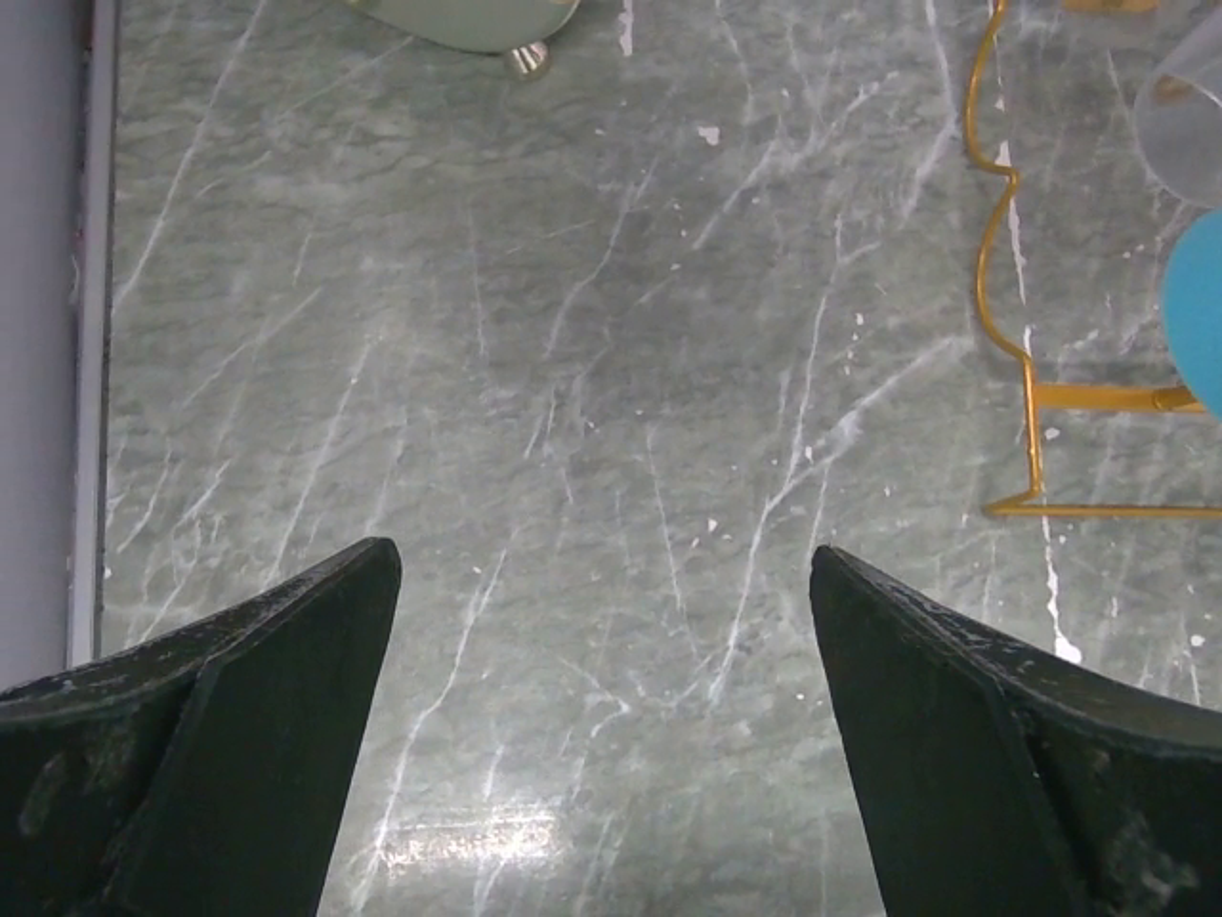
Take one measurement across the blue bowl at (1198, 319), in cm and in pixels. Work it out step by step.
True size: about 5.5 cm
Edge pixels: (1191, 226), (1191, 392)
Size in the image = 392 - 226 = 166 px
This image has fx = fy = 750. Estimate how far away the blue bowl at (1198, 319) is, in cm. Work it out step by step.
Depth = focal length * true size / size in the image = 750 * 5.5 / 166 = 24.8 cm
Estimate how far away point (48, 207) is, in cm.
39.4
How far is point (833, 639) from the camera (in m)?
0.14
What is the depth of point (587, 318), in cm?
40.7
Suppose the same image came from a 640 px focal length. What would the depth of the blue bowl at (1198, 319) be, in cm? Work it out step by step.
Depth = focal length * true size / size in the image = 640 * 5.5 / 166 = 21.2 cm
